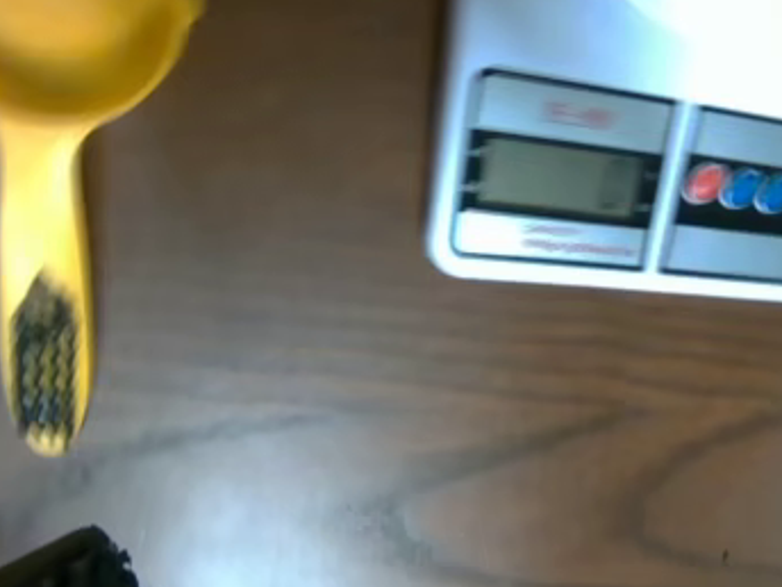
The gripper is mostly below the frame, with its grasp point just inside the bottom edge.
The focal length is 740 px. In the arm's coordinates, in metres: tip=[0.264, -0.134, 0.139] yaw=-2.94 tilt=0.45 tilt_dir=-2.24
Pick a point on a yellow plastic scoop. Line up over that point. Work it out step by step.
Yellow plastic scoop: at (42, 162)
Where the gripper would land: (320, 351)
Error right in the image ≈ -0.068 m
Error up in the image ≈ 0.057 m
Image right, in the arm's axes = (cos(yaw), sin(yaw)) = (cos(-2.94), sin(-2.94)) = (-0.980, -0.200)
Image up, in the arm's axes = (-sin(yaw), cos(yaw)) = (0.200, -0.980)
Move = error right * image right + error up * image up = -0.068 * (-0.980, -0.200) + 0.057 * (0.200, -0.980) = (0.078, -0.042) m
New position = tip + move = (0.264, -0.134) + (0.078, -0.042) = (0.342, -0.176) m
Length of the move = sqrt(0.078^2 + (-0.042)^2) = 0.089 m
Lined up before the move (within 0.02 m)? 0.089 >= 0.02, so no
